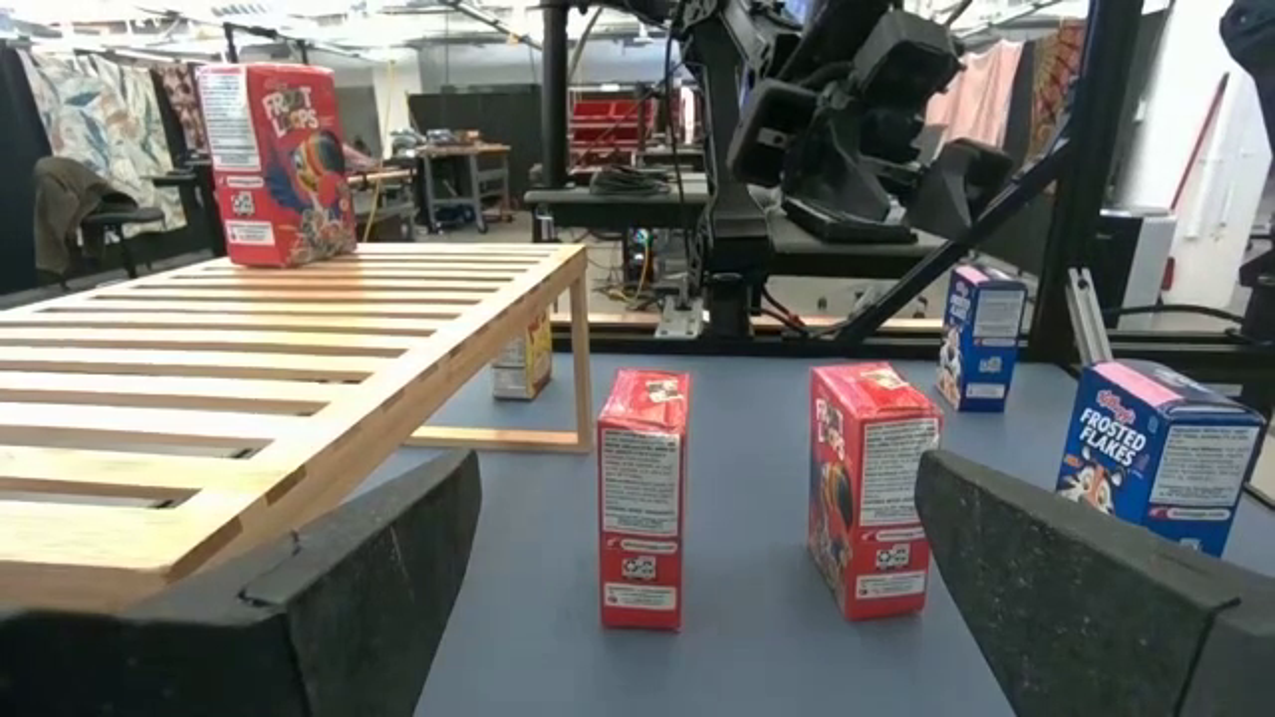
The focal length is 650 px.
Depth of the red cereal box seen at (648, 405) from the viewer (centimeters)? Around 31.5 cm.
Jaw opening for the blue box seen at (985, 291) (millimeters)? About 64 mm.
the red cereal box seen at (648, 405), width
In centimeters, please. About 4.0 cm.
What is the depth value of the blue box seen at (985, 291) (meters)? I'd say 0.558 m.
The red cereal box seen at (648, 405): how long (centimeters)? 13.2 cm end to end.
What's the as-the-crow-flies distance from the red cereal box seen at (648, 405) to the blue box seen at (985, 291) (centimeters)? I'd say 39.1 cm.
